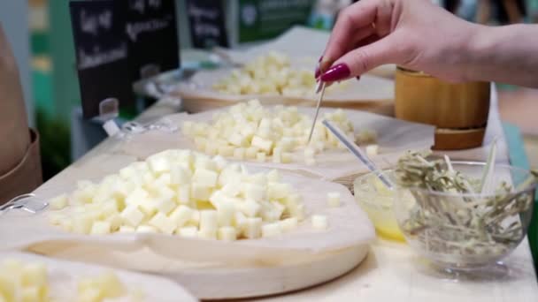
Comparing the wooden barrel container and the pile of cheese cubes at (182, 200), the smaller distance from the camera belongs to the pile of cheese cubes.
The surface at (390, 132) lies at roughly 4.7 ft from the camera.
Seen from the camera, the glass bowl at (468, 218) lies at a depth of 3.3 ft.
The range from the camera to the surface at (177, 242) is 3.2 ft.
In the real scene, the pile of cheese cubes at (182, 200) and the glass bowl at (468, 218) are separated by 0.9 ft, point to point.
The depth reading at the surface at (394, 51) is 4.2 ft.
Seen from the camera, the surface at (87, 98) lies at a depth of 4.8 ft.
